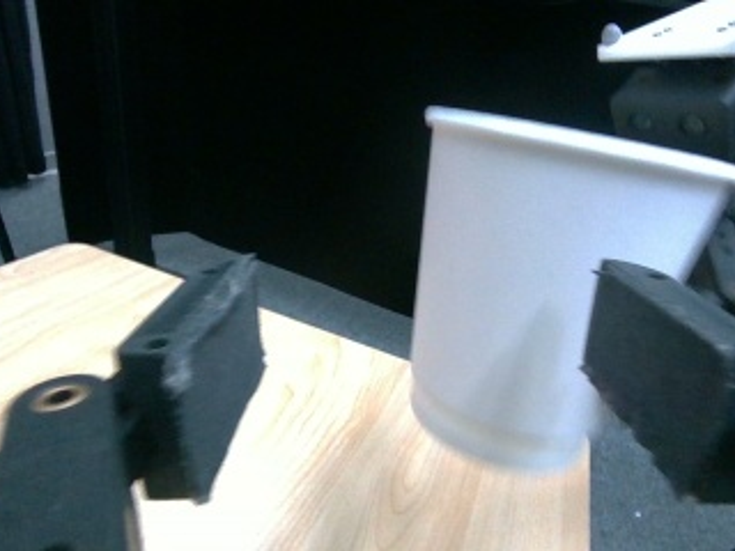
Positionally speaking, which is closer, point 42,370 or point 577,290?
point 577,290

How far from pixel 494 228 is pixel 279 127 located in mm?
1085

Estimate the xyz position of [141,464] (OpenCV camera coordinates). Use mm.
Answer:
(-33, 27, 72)

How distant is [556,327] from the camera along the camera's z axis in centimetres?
14.5

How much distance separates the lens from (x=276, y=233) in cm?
125.7

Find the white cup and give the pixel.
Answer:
(547,288)

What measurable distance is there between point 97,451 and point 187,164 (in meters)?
1.380

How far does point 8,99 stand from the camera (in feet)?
6.528

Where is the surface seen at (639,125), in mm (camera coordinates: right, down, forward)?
(106, -59, 190)

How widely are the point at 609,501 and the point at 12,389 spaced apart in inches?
48.84

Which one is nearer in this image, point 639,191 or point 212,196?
point 639,191

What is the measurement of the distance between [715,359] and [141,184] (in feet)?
4.637

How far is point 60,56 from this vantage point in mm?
1175

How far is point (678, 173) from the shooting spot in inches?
5.02

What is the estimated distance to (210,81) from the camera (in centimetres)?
119.7

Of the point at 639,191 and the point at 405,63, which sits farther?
the point at 405,63

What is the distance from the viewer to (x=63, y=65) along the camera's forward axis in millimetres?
1183

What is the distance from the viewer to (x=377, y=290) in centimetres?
116.6
